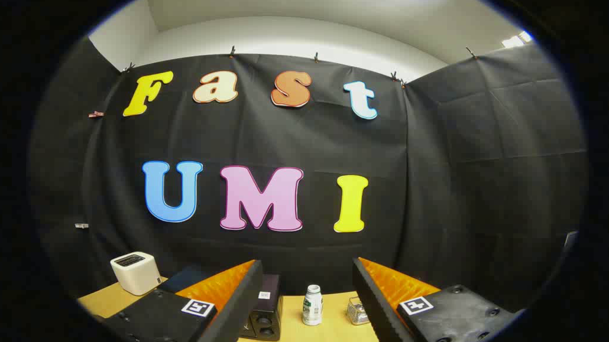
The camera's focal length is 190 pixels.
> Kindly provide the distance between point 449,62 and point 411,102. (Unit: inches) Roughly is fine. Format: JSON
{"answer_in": 80}
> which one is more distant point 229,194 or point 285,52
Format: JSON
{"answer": "point 285,52"}
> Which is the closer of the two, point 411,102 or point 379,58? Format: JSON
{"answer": "point 411,102"}
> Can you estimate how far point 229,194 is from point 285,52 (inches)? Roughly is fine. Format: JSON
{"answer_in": 43}
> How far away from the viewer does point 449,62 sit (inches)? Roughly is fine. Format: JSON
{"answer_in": 69}
